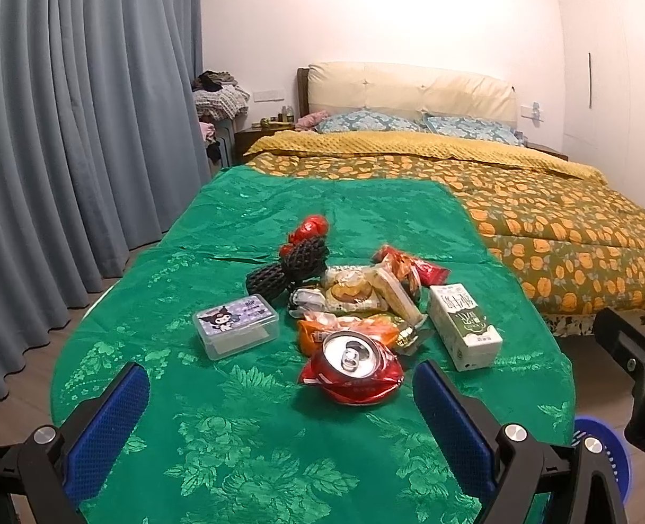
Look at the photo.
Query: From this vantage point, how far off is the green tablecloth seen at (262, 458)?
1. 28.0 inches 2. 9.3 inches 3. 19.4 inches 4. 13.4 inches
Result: 2
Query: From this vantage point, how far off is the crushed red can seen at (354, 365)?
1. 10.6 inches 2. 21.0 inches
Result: 1
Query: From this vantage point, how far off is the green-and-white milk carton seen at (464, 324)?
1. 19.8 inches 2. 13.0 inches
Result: 2
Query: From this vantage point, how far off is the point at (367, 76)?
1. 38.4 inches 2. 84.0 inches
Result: 2
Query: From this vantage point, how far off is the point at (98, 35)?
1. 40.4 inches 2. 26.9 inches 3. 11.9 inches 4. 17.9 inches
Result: 1
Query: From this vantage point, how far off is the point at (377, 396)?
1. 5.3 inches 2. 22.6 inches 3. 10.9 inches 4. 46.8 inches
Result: 3
